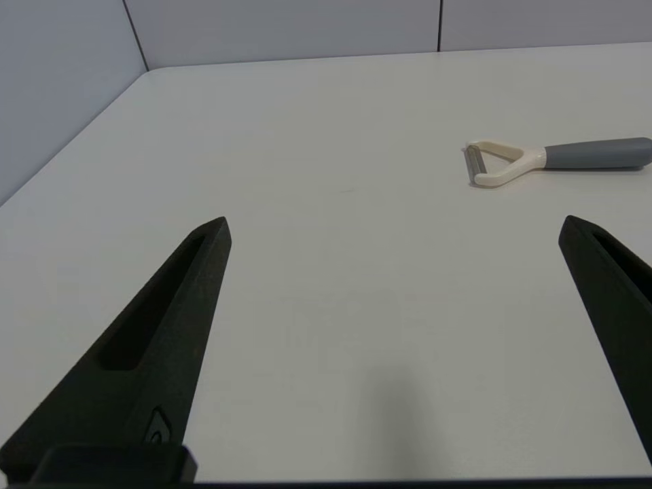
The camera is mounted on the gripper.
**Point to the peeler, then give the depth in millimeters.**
(x=558, y=158), 327 millimeters

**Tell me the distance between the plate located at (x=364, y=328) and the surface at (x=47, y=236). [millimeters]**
There isn't a plate in this view.

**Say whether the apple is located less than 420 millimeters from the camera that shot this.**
The camera can't see the apple from here.

